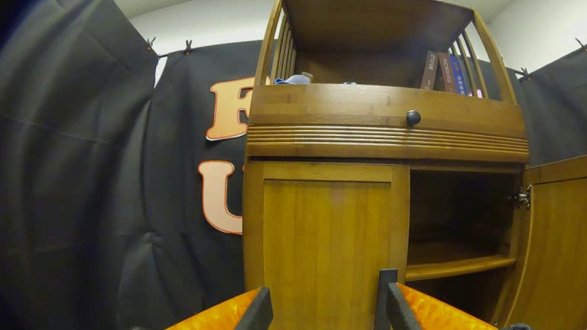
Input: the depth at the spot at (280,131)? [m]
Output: 0.398
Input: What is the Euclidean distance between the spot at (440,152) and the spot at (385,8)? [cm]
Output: 54.8
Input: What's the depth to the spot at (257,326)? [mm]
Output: 113
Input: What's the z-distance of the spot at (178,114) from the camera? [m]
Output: 0.919
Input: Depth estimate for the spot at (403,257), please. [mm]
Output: 347
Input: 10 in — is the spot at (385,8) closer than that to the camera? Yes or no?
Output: no
